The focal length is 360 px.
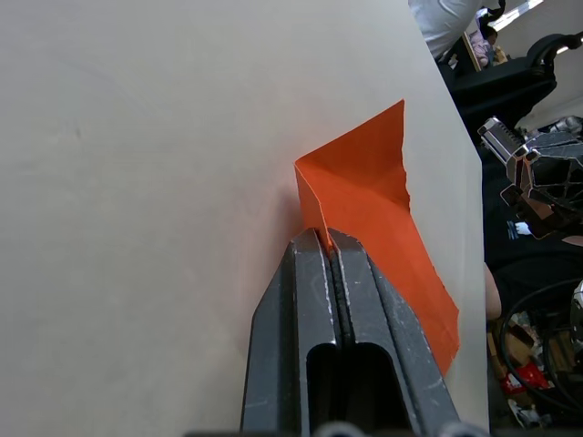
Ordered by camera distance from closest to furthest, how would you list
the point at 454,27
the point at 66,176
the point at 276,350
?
the point at 276,350
the point at 66,176
the point at 454,27

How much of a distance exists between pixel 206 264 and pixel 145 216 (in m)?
0.02

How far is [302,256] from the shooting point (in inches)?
3.02

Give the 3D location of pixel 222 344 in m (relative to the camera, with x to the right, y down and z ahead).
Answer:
(-0.019, 0.034, 0.097)

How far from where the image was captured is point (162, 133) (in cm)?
10.6

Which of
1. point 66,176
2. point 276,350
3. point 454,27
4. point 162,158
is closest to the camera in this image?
point 276,350

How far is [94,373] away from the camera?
0.07 meters

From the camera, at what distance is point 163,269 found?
0.09 metres

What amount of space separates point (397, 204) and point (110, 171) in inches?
4.82

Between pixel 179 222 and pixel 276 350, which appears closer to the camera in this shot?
pixel 276 350

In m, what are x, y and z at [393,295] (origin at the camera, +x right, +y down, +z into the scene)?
(0.020, 0.015, 0.069)

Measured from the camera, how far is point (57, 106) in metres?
0.09

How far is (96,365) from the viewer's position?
75mm

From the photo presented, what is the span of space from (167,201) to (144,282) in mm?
24

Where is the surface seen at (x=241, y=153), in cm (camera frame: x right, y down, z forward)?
(-1.8, -2.3, 12.8)

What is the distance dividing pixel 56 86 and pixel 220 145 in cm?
4.9

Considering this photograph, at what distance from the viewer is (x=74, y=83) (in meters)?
0.09

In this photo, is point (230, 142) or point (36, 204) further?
point (230, 142)

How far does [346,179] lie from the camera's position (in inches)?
5.71

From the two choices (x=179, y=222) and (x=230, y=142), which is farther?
(x=230, y=142)

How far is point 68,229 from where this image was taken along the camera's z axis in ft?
0.26
